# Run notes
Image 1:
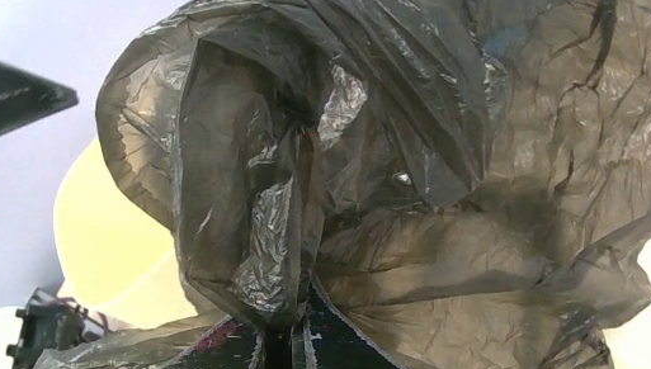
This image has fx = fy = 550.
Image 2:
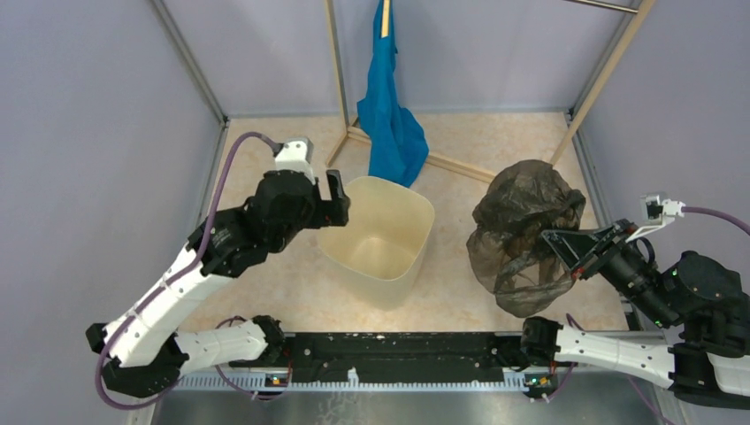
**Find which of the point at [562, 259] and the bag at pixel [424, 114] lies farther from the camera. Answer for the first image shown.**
point at [562, 259]

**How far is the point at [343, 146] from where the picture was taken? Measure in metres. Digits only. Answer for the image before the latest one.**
0.115

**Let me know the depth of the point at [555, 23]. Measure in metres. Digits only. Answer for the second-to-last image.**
0.171

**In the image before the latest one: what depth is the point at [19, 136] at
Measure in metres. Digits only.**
0.870

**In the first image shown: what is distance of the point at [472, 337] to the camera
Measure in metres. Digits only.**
0.159

